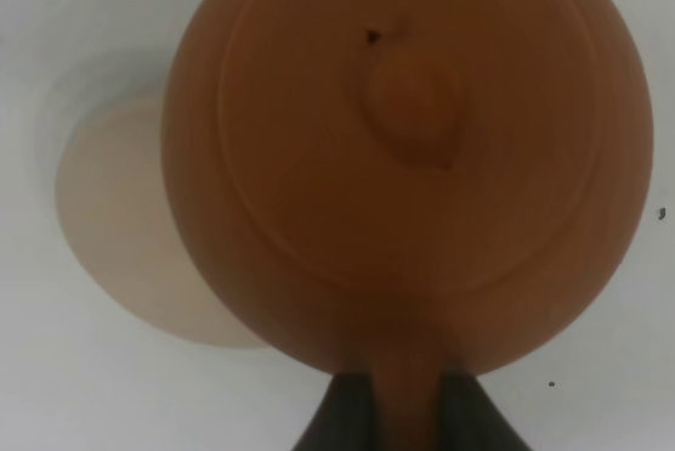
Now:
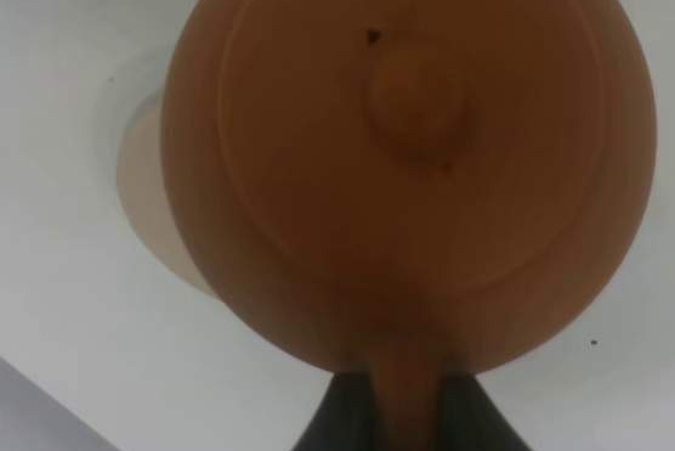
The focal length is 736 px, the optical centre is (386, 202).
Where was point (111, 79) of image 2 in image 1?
[58, 87]
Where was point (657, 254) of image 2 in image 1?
[619, 294]
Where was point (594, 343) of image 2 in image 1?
[553, 389]
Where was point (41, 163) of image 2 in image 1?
out of view
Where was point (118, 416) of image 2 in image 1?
out of view
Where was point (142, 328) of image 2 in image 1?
[73, 364]
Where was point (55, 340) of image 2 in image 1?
out of view
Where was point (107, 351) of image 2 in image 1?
[32, 389]
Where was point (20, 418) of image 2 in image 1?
out of view
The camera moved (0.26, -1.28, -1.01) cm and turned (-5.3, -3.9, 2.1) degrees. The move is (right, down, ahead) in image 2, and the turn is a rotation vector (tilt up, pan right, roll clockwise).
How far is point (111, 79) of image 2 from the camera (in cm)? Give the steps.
Match in image 1: (58, 87)
Lens distortion: small
Corrected for the turn = (58, 87) rotated by (5.3, 3.9, -2.1) degrees = (106, 31)
Parallax in y = 31 − 79 = -48 px
Pixels from centre = 31 − 202 = -171 px
Depth = (focal length × move down − pixels from centre × move ahead) / parallax = (736 × (-1.28) − (-171) × (-1.01)) / (-48) = (-942.08 − 172.71) / (-48) = -1114.79 / (-48) = 23.2 cm
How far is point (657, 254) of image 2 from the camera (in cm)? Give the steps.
Match in image 1: (619, 294)
Lens distortion: small
Corrected for the turn = (619, 294) rotated by (5.3, 3.9, -2.1) degrees = (676, 217)
Parallax in y = 217 − 254 = -37 px
Pixels from centre = 217 − 202 = 15 px
Depth = (focal length × move down − pixels from centre × move ahead) / parallax = (736 × (-1.28) − 15 × (-1.01)) / (-37) = (-942.08 − (-15.15)) / (-37) = -926.93 / (-37) = 25.1 cm
